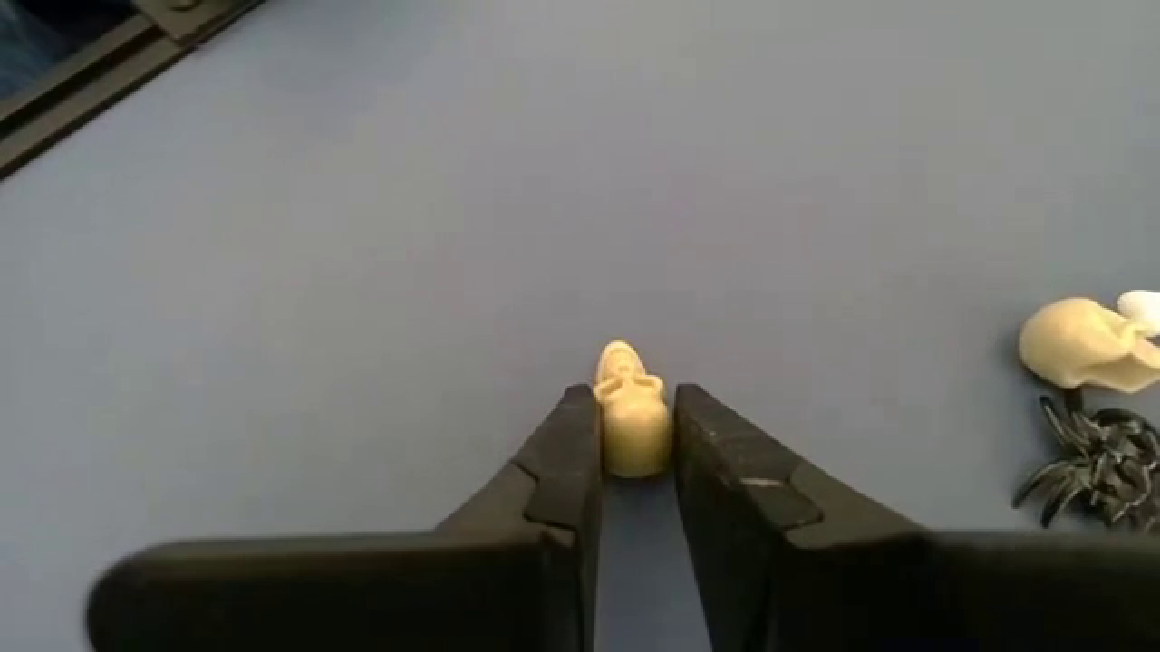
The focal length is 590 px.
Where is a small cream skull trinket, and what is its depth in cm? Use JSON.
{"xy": [633, 426], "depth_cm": 9.8}
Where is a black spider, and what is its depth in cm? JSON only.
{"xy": [1088, 459], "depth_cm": 10.4}
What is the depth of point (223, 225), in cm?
13.1
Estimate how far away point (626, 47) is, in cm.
14.7
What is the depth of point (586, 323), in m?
0.12
